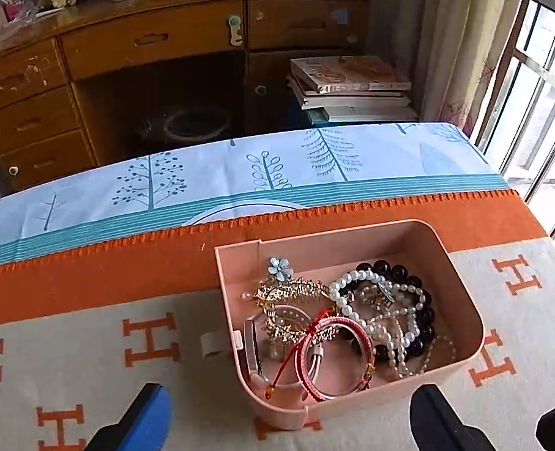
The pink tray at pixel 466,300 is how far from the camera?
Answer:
25.1 centimetres
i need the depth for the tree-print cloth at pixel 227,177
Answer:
40.8 centimetres
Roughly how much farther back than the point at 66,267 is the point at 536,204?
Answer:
44.8 centimetres
